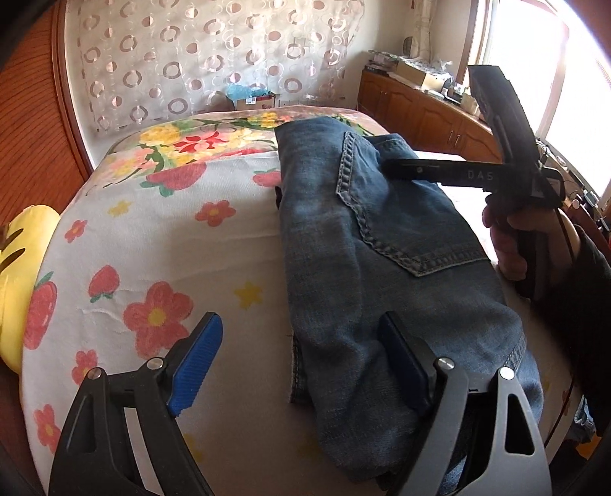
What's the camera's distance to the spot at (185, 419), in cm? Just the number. 9.7
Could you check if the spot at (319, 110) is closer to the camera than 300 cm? yes
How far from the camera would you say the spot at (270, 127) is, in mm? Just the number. 898
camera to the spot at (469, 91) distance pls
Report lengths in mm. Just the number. 989
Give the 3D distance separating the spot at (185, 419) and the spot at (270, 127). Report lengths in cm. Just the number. 103.1
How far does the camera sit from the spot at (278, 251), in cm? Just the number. 17.5
